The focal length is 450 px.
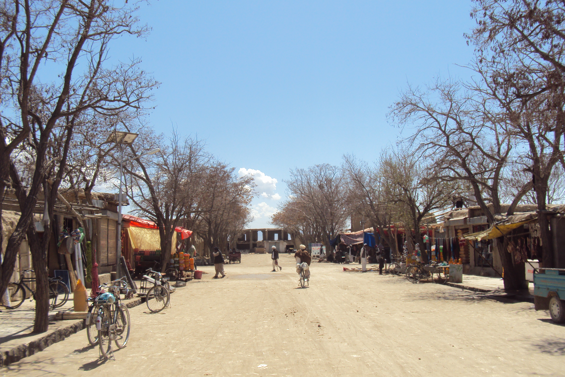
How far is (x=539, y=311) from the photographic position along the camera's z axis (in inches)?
475

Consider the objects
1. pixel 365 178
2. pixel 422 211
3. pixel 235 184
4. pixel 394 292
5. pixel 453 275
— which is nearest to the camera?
pixel 394 292

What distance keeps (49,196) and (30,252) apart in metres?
3.23

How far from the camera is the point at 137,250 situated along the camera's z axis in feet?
82.1

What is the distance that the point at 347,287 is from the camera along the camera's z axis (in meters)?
19.5

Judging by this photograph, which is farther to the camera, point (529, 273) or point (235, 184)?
point (235, 184)

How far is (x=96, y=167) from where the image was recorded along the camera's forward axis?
624 inches

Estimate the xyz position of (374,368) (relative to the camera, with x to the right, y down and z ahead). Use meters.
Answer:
(1.32, 2.58, 6.40)

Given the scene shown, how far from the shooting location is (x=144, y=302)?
51.5 feet

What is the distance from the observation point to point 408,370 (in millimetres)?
6222

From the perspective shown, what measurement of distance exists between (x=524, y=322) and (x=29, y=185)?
477 inches

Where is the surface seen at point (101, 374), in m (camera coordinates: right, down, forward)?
(-2.61, 2.70, 6.49)

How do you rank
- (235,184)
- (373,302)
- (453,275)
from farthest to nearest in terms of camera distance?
(235,184) > (453,275) > (373,302)

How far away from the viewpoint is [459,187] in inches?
1046

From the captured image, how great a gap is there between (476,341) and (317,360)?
10.8ft

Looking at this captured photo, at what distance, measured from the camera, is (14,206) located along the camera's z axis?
14458 mm

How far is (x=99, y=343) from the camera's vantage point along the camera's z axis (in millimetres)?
7335

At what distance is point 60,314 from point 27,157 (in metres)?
4.46

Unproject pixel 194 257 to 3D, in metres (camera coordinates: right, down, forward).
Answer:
(-5.71, 4.47, 29.05)

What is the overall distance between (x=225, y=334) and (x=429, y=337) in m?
4.07

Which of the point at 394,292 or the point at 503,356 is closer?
the point at 503,356

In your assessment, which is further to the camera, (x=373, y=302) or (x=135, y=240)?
(x=135, y=240)

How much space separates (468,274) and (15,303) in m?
22.7
